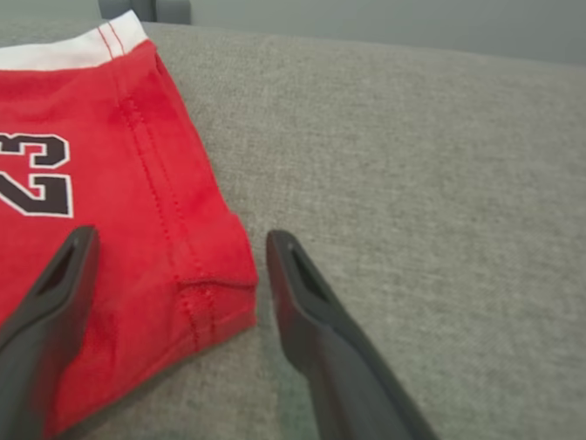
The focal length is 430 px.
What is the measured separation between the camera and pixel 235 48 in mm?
200

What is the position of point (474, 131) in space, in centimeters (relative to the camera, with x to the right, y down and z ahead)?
(6.5, -3.3, 17.6)

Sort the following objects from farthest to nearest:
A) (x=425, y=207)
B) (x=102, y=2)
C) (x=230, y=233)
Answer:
(x=102, y=2) > (x=425, y=207) > (x=230, y=233)

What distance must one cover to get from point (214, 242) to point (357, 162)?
0.070 m

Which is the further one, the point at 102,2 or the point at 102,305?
the point at 102,2

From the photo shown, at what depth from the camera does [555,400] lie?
0.113 meters

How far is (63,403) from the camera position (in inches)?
3.12

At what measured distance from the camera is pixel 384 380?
7.3 cm

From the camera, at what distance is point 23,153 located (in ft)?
0.365

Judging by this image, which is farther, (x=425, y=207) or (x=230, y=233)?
(x=425, y=207)

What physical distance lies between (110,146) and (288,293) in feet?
0.252

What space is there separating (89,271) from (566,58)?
1.802ft

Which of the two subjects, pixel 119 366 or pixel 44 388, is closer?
pixel 44 388

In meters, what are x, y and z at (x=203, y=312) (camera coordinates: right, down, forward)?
(-0.020, 0.021, 0.095)

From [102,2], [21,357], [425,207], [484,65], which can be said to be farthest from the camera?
[102,2]

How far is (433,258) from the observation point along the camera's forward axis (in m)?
0.132

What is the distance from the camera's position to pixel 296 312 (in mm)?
85

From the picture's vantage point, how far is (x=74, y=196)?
0.353 ft

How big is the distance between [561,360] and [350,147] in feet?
0.276

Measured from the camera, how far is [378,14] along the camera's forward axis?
1.537 feet

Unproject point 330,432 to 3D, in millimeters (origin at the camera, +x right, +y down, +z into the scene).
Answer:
(6, 34, 72)

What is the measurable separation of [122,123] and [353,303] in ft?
0.297

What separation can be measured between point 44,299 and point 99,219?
0.121ft
